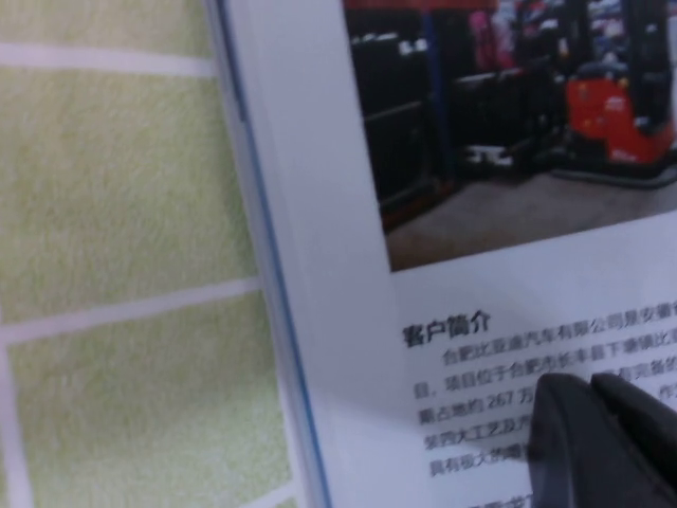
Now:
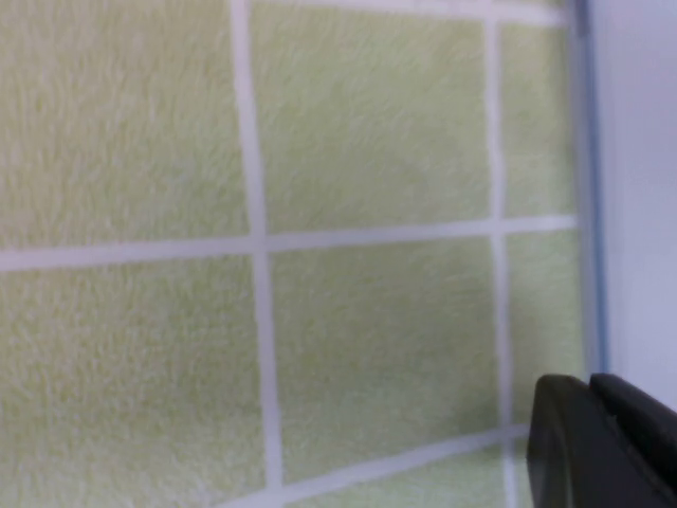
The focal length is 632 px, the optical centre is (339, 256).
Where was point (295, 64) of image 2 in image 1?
out of view
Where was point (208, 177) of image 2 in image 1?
out of view
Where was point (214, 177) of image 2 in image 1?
out of view
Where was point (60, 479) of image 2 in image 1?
out of view
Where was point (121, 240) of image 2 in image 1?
out of view
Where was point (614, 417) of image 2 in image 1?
on the gripper
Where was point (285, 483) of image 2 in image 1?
out of view
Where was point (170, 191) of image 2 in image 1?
out of view
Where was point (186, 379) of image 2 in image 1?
out of view
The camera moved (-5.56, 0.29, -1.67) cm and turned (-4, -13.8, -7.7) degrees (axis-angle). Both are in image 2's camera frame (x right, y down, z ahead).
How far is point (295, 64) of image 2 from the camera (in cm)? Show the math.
Match in image 1: out of view, so can't triangulate
Depth ~ 11.1 cm
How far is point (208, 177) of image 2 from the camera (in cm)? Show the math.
Match in image 1: out of view, so can't triangulate
Depth ~ 10.4 cm
